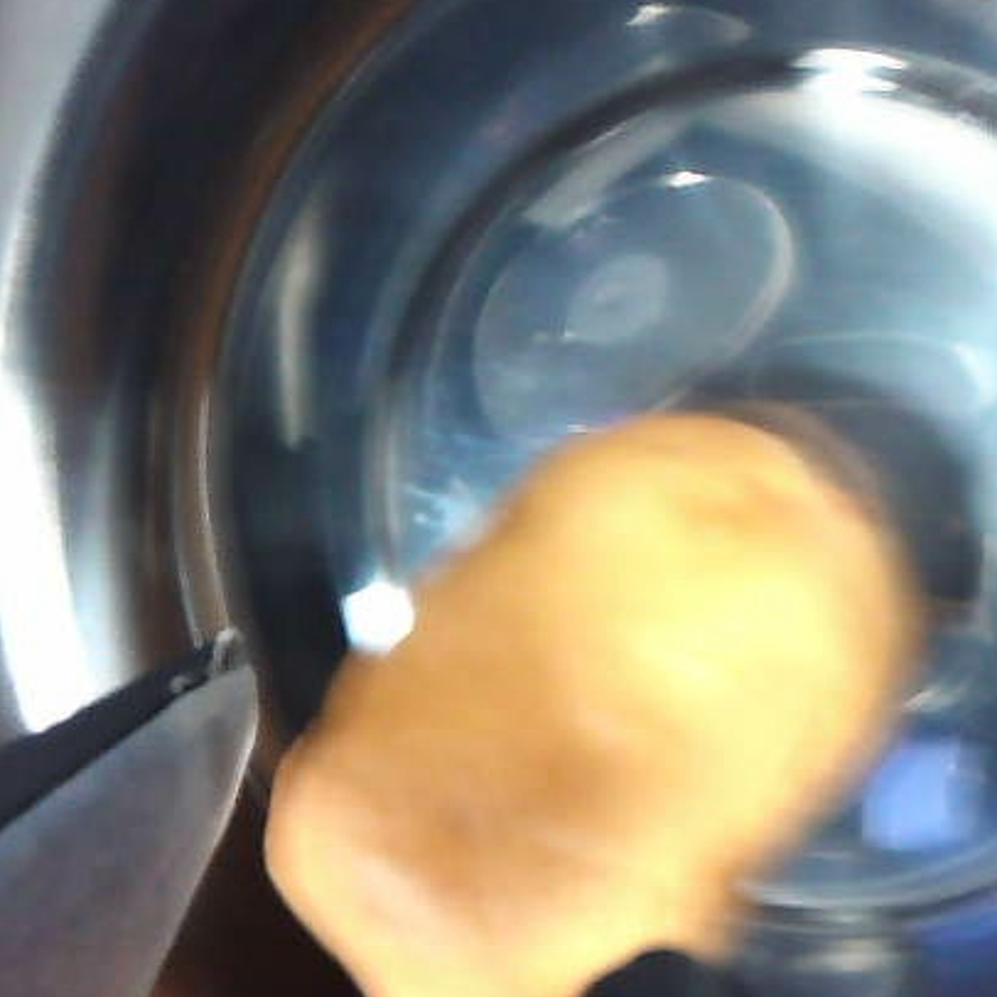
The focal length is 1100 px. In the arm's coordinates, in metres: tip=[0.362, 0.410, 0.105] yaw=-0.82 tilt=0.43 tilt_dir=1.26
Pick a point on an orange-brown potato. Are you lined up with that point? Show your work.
Orange-brown potato: pixel (600, 701)
Spot straight below the gripper: (644, 664)
Error right in the image ≈ -0.002 m
Error up in the image ≈ -0.001 m
Image right, in the arm's axes = (cos(yaw), sin(yaw)) = (cos(-0.82), sin(-0.82)) = (0.682, -0.731)
Image up, in the arm's axes = (-sin(yaw), cos(yaw)) = (0.731, 0.682)
Move = error right × image right + error up × image up = -0.002 × (0.682, -0.731) + (-0.001) × (0.731, 0.682) = (-0.002, 0.001) m
New position = tip + move = (0.362, 0.410) + (-0.002, 0.001) = (0.360, 0.411) m
Distance to move = √((-0.002)² + 0.001²) = 0.002 m
Lined up (within 0.02 m)? 0.002 < 0.02, so yes
